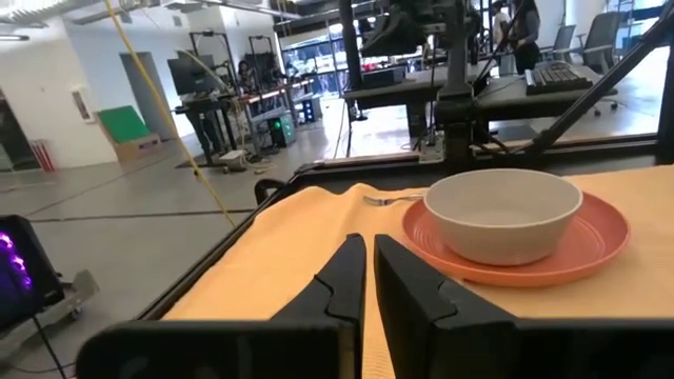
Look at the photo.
Input: Which one is closer up, the point at (76, 305) or the point at (83, 18)?
Output: the point at (76, 305)
Input: Looking at this photo, would you say the point at (60, 362) is nearer to the camera than the point at (81, 231)?
Output: yes
Input: Of the point at (36, 141) and the point at (185, 198), is the latter farther from the camera?
Output: no
Input: The point at (351, 322) to the point at (76, 305), how far?
Output: 2.57 meters
Input: How far apart, point to point, are the point at (81, 231) and the point at (185, 198)?
Output: 1.04 meters
Input: Work out how far the point at (351, 322) is from the camera's viewpoint.
Output: 0.06 meters
